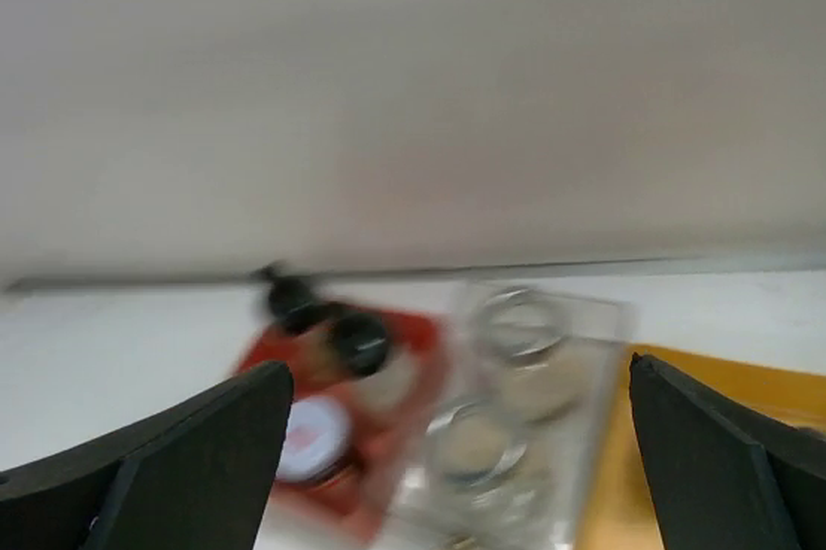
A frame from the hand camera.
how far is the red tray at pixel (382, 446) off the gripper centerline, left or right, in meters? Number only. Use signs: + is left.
+0.070

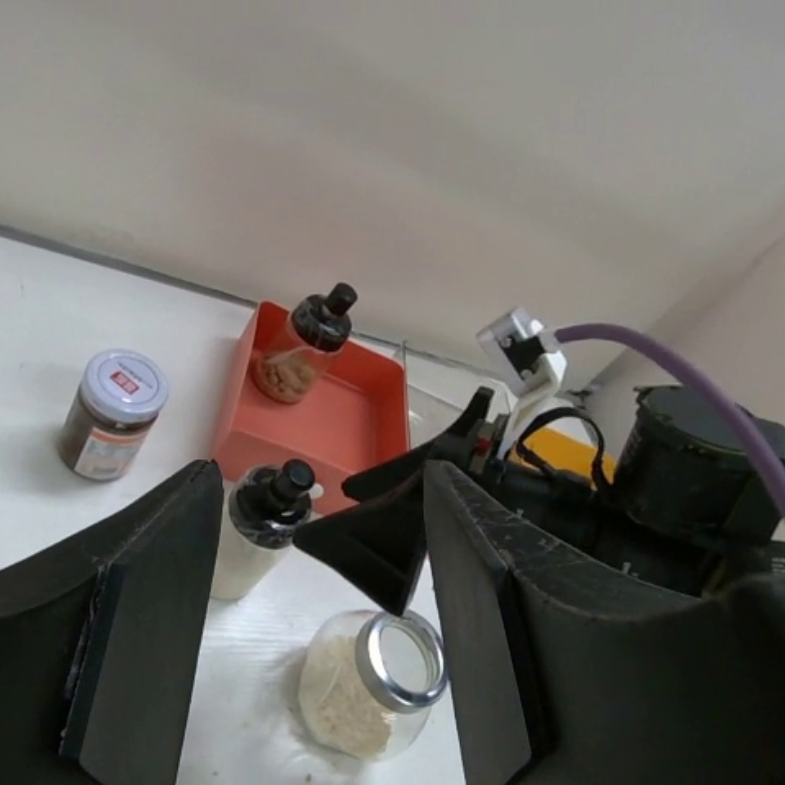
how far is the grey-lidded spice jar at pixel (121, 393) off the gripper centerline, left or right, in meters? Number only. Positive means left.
+0.154

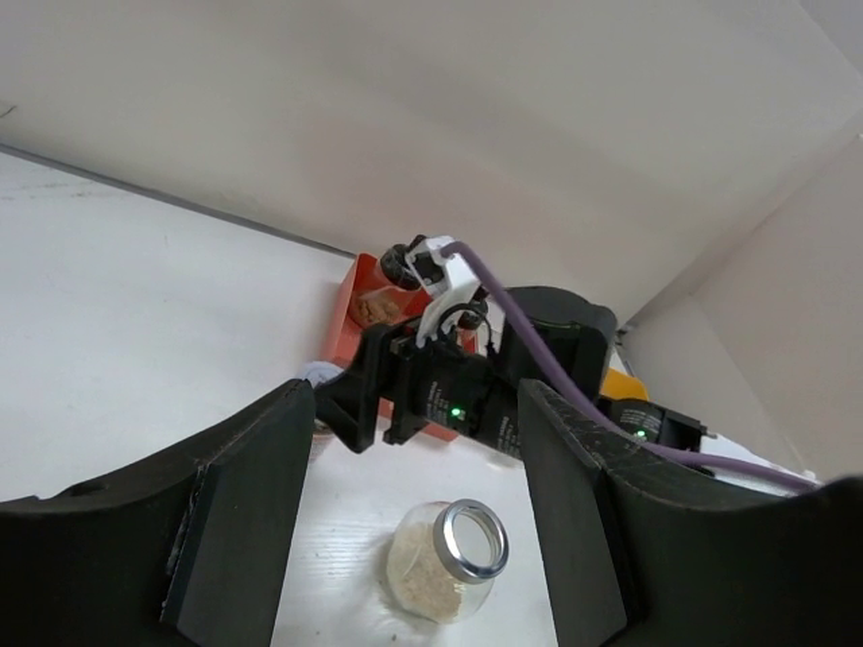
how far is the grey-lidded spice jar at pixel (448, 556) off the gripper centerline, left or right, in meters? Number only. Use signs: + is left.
-0.017

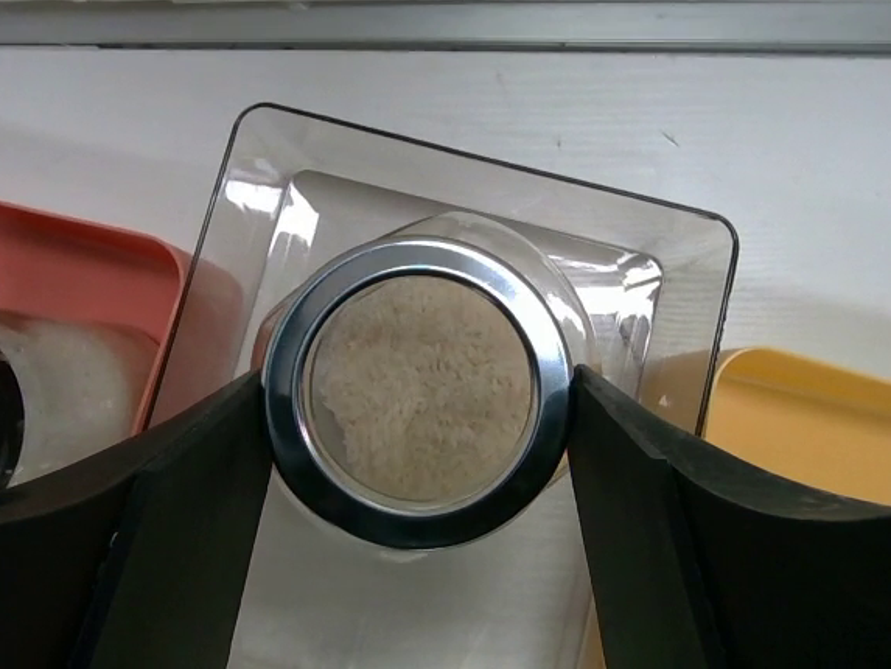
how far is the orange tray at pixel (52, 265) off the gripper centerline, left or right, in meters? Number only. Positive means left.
+0.150

